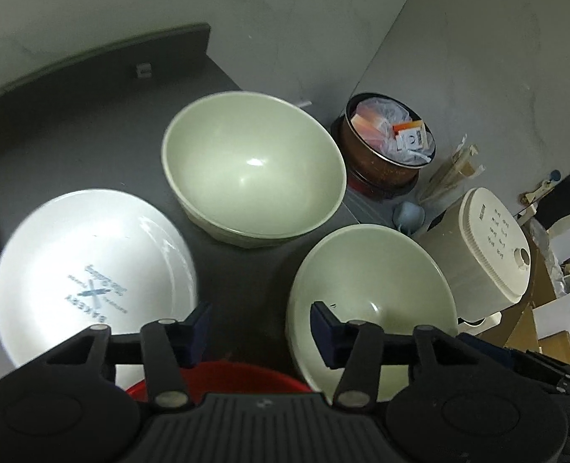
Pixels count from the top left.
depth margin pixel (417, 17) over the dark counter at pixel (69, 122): 30.5 cm.
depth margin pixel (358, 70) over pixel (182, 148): 51.5 cm.
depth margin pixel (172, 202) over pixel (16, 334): 11.4 cm.
